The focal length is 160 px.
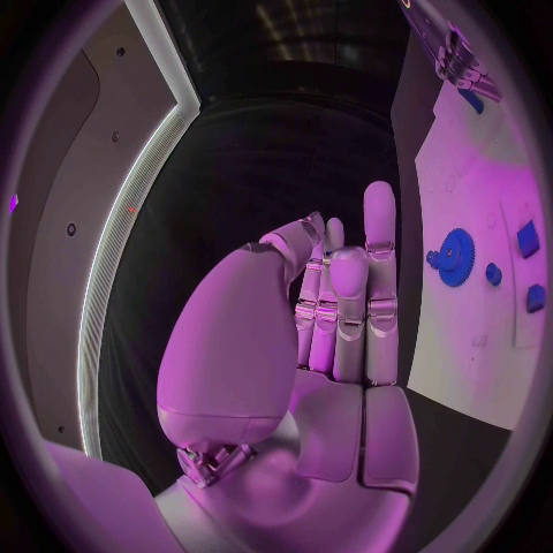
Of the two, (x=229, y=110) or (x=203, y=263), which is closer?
(x=203, y=263)

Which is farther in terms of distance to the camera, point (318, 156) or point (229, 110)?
point (229, 110)

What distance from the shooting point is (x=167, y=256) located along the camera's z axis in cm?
70.7

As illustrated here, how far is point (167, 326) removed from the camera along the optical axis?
0.63m

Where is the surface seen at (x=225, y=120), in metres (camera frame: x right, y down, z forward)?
(-0.382, -0.901, 0.868)

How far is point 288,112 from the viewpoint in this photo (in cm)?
76.3

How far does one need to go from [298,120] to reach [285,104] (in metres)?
0.20

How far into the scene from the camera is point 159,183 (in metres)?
0.87

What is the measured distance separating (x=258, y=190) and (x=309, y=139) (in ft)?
1.17

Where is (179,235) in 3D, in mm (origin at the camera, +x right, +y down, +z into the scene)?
(-524, -177, 718)

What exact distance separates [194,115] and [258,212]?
3.846ft

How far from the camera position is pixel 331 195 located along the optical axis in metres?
0.60

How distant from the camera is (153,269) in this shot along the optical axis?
712 mm

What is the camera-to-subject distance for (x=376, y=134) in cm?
62.6

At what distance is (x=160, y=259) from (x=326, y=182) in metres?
0.90

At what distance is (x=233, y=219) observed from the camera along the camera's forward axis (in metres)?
0.67

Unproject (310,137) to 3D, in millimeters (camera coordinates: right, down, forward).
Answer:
(167, -587, 687)

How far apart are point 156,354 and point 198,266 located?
439 millimetres

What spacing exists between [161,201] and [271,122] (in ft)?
2.64

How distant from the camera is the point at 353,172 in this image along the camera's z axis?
1.971ft
